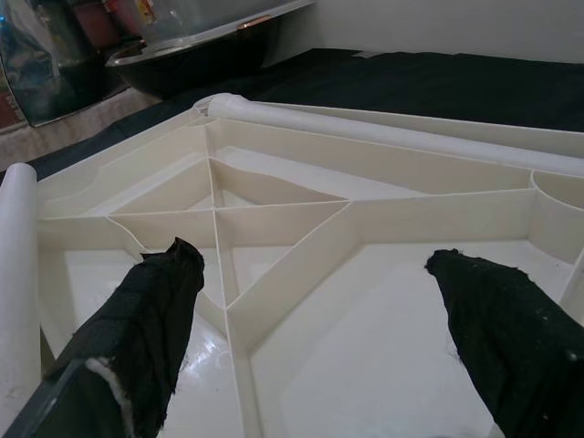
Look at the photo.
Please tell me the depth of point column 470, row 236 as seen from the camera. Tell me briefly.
The camera is 20.6 centimeters from point column 470, row 236.
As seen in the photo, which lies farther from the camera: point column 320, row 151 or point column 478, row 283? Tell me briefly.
The farther one is point column 320, row 151.
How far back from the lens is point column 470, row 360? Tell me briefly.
Around 8.3 centimeters.
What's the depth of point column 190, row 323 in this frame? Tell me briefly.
Close to 9.3 centimeters.
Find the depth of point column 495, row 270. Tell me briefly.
I'd say 7.9 centimeters.
